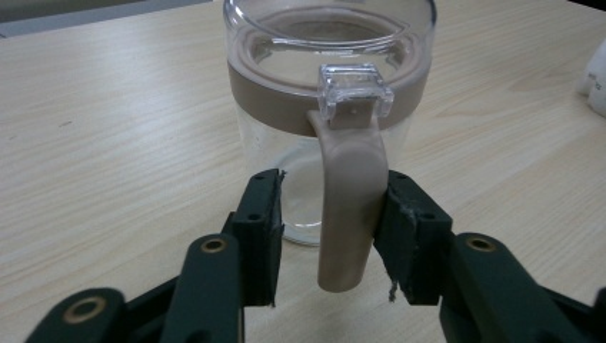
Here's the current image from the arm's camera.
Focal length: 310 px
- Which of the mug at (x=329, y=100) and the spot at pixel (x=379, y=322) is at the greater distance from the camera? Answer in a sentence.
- The spot at pixel (x=379, y=322), it's more distant.
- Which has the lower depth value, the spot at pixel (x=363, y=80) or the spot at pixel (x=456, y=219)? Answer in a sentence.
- The spot at pixel (x=363, y=80) is in front.
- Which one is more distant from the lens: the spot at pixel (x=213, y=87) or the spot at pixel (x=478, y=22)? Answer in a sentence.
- The spot at pixel (x=478, y=22) is farther.
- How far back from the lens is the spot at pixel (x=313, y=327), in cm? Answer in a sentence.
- I'd estimate 13.3 cm.
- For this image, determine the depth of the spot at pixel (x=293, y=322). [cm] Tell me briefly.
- 13.5 cm from the camera.
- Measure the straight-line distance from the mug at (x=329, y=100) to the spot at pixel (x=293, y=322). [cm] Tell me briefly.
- About 10.1 cm.
